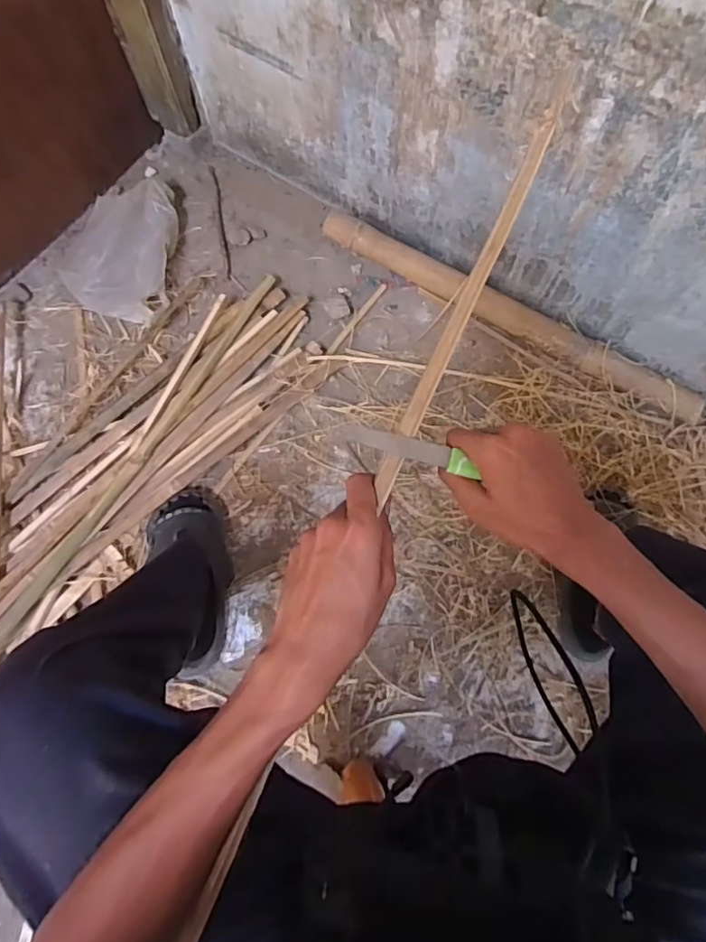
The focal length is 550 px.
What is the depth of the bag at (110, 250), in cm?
115.2
